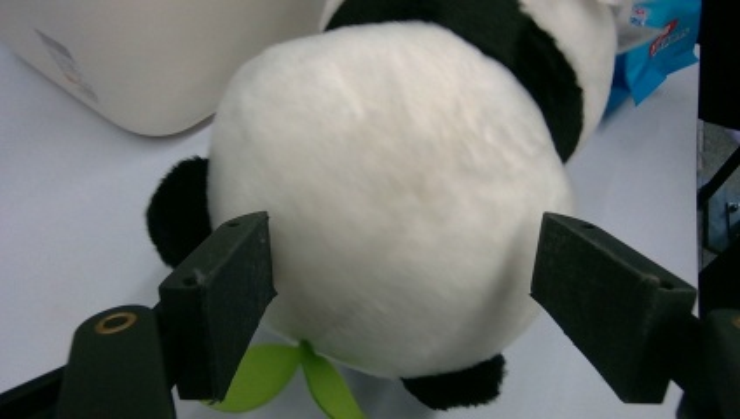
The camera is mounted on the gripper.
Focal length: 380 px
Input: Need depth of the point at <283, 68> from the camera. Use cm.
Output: I'd estimate 11.3 cm.
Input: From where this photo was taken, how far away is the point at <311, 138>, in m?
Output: Somewhere near 0.107 m.
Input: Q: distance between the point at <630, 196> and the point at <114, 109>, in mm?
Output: Close to 326 mm.
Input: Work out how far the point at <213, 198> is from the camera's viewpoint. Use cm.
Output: 11.3 cm from the camera.
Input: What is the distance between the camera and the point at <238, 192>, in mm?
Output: Looks like 103 mm.
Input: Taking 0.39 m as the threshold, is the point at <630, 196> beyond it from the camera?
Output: No.
